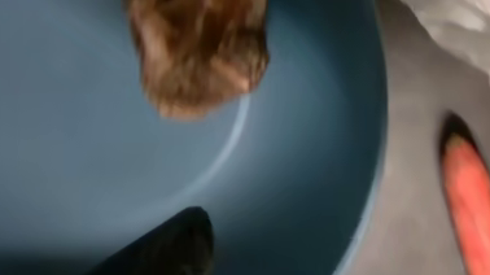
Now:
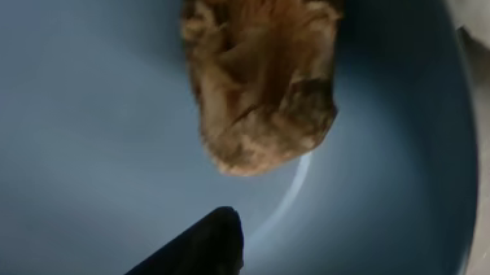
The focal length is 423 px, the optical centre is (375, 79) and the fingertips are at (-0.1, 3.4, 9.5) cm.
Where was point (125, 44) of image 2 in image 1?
out of view
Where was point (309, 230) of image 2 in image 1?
[249, 172]
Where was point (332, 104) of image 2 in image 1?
[265, 50]
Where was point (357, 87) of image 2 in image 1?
[288, 39]
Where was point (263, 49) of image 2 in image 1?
[200, 1]
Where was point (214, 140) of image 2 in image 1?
[156, 83]
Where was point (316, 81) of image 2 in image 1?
[251, 29]
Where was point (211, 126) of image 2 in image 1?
[153, 69]
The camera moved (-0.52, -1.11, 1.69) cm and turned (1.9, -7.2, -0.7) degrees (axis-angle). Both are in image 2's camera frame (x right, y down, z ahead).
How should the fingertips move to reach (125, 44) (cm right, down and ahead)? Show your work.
In image 1: out of view, so can't triangulate
Depth ≈ 12.4 cm
Right of the camera = (x - centre x) × depth / focal length = (125 - 375) × 12.4 / 423 = -7.3 cm
Down from the camera = (y - centre y) × depth / focal length = (44 - 79) × 12.4 / 423 = -1.0 cm
From the fingertips = (right, down, depth) - fingertips = (-7.3, -1.0, 12.4) - (-0.1, 3.4, 9.5) = (-7.2, -4.4, 2.9) cm
Is that point where the fingertips would close? no
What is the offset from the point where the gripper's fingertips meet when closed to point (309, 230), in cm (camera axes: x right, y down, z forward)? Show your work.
In image 1: (249, 172)
Lens distortion: small
With the camera's turn undone = (249, 172) rotated by (-1.9, 7.2, 0.7) degrees = (303, 183)
Parallax in y = 183 - 230 = -47 px
Pixels from centre = 183 - 79 = 104 px
Depth = (focal length × move down - pixels from centre × move ahead) / parallax = (423 × (-1.11) - 104 × 1.69) / (-47) = (-469.53 - 175.76) / (-47) = -645.29 / (-47) = 13.7 cm
Right of the camera = (x - centre x) × depth / focal length = (309 - 375) × 13.7 / 423 = -2.1 cm
Down from the camera = (y - centre y) × depth / focal length = (230 - 79) × 13.7 / 423 = 4.9 cm
From the fingertips = (right, down, depth) - fingertips = (-2.1, 4.9, 13.7) - (-0.1, 3.4, 9.5) = (-2.0, 1.5, 4.2) cm
Is that point where the fingertips would close? no
